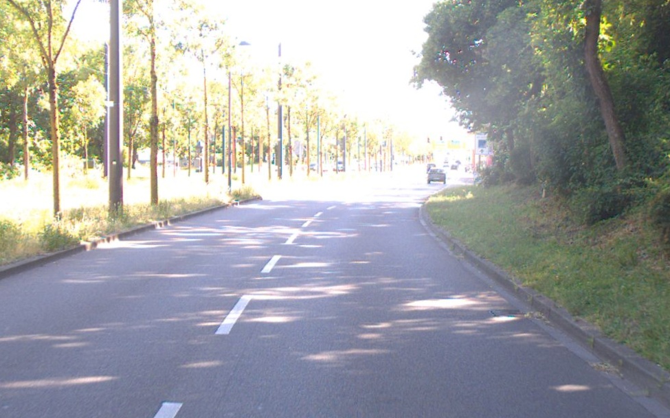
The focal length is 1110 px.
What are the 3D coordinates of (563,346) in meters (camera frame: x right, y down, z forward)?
(2.02, 1.16, 9.84)

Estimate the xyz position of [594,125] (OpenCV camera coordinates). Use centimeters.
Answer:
(469, -143, 2002)

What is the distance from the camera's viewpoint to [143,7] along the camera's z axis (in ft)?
99.7

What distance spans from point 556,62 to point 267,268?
617 centimetres

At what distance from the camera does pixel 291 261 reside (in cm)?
1802

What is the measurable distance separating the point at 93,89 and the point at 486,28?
31.6 metres

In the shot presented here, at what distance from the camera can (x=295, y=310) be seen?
12.0 m

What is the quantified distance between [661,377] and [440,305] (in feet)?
16.3

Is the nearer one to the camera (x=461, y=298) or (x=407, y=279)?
(x=461, y=298)

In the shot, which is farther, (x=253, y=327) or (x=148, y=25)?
(x=148, y=25)

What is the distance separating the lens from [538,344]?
985cm

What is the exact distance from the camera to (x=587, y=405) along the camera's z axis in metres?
7.33

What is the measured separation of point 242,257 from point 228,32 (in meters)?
24.2

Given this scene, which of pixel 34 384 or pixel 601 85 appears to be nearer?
pixel 34 384

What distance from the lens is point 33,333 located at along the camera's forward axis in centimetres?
1009

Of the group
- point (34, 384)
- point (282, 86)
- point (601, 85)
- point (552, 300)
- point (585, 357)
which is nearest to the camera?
point (34, 384)

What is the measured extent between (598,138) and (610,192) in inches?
73.7

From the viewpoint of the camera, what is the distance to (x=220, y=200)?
3818 cm

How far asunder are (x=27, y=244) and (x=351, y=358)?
29.5 feet

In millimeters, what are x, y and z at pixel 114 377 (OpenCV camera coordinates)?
(-1608, 1169, 8172)

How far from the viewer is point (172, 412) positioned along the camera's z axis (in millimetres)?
6999

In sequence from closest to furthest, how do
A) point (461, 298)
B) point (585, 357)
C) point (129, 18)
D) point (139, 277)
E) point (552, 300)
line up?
point (585, 357) < point (552, 300) < point (461, 298) < point (139, 277) < point (129, 18)

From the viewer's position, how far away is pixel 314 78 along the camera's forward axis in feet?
231
